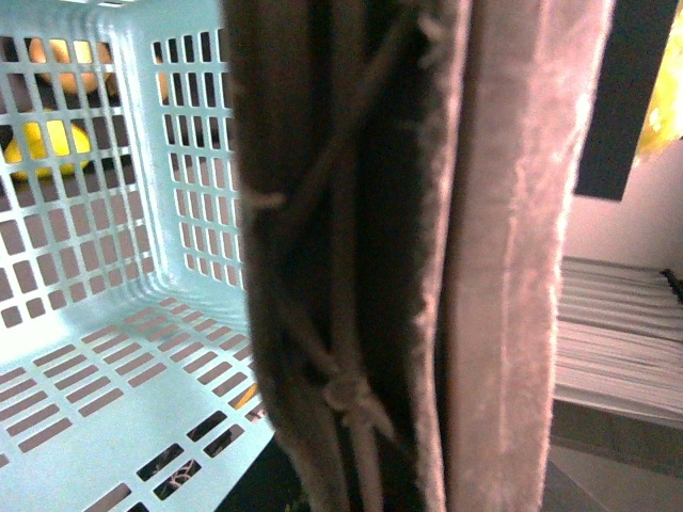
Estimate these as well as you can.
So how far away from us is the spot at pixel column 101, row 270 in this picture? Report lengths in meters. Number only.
0.333

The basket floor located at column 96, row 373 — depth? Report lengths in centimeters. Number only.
28.0

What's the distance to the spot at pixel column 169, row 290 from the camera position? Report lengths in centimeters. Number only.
35.9

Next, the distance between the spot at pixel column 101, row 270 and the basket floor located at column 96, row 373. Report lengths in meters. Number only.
0.090

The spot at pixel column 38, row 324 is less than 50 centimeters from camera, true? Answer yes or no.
Yes

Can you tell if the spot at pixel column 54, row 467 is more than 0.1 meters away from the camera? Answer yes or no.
Yes

